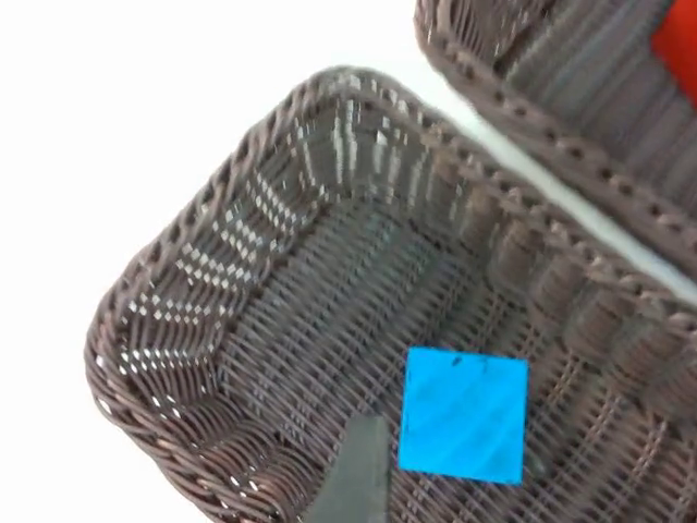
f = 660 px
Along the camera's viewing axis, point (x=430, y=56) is 29.1 centimeters out.
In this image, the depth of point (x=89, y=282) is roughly 35.8 centimeters.
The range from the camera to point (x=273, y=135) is 29.6 centimeters.
